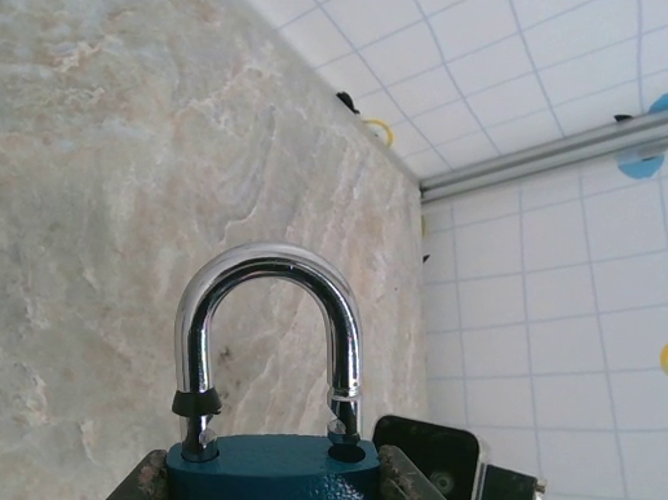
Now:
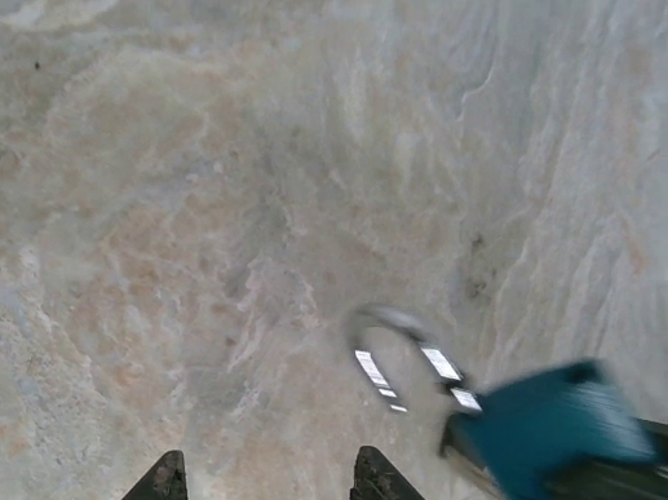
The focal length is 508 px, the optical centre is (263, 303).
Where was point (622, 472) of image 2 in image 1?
moved
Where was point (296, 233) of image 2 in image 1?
[36, 325]
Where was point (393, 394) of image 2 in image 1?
hidden
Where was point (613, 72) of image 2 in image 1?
[353, 229]
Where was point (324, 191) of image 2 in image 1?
[75, 288]
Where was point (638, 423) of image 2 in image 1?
moved
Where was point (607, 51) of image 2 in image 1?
[350, 212]
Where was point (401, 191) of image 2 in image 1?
[156, 299]
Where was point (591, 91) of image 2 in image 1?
[336, 240]
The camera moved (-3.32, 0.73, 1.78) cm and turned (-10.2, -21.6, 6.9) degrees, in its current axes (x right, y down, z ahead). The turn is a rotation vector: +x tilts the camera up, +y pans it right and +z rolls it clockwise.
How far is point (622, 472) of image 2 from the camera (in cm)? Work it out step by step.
Same point in image 1: it moved, so can't triangulate
Estimated depth ≈ 11.6 cm
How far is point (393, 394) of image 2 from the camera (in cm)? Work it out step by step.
Same point in image 1: hidden, so can't triangulate
Estimated depth ≈ 30.2 cm
